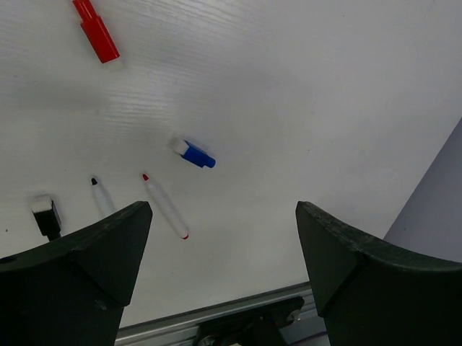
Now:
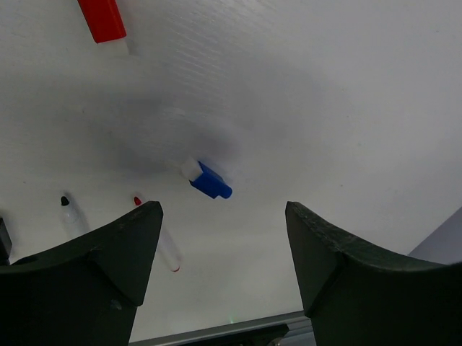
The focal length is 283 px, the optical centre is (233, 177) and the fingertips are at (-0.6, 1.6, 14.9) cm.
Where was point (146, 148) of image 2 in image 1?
[145, 133]
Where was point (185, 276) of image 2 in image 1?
[194, 244]
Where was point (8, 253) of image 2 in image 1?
[59, 227]
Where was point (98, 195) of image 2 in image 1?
[116, 175]
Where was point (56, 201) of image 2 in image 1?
[87, 182]
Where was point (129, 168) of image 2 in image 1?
[135, 151]
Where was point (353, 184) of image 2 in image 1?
[318, 148]
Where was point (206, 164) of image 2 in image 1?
[190, 142]
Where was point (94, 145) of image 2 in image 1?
[108, 136]
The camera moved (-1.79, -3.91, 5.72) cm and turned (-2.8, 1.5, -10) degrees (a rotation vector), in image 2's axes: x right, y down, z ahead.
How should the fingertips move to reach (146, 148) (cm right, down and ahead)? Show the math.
Same point in image 1: (145, 133)
Lens distortion: small
Corrected for the turn = (145, 133) rotated by (2.8, -1.5, 10) degrees = (146, 103)
Shift in y = 103 - 148 = -45 px
Pixels from centre = 103 - 177 = -74 px
Depth = (focal length × move down - pixels from centre × move ahead) / shift = (283 × (-3.91) - (-74) × 5.72) / (-45) = (-1106.53 - (-423.28)) / (-45) = -683.25 / (-45) = 15.2 cm
Right of the camera = (x - centre x) × depth / focal length = (146 - 233) × 15.2 / 283 = -4.7 cm
Down from the camera = (y - centre y) × depth / focal length = (148 - 177) × 15.2 / 283 = -1.6 cm
Offset = (right, down, depth) - fingertips = (-4.7, -1.6, 15.2) - (-0.6, 1.6, 14.9) = (-4.1, -3.2, 0.3) cm
Would closing now pinch that exact spot? no
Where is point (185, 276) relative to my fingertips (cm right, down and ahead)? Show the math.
Same point in image 1: (194, 244)
Lens distortion: small
Corrected for the turn = (194, 244) rotated by (2.8, -1.5, 10) degrees = (177, 222)
Shift in y = 222 - 276 = -54 px
Pixels from centre = 222 - 177 = 45 px
Depth = (focal length × move down - pixels from centre × move ahead) / shift = (283 × (-3.91) - 45 × 5.72) / (-54) = (-1106.53 - 257.4) / (-54) = -1363.93 / (-54) = 25.3 cm
Right of the camera = (x - centre x) × depth / focal length = (185 - 233) × 25.3 / 283 = -4.3 cm
Down from the camera = (y - centre y) × depth / focal length = (276 - 177) × 25.3 / 283 = 8.9 cm
Offset = (right, down, depth) - fingertips = (-4.3, 8.9, 25.3) - (-0.6, 1.6, 14.9) = (-3.7, 7.3, 10.4) cm
Would closing now pinch that exact spot? no
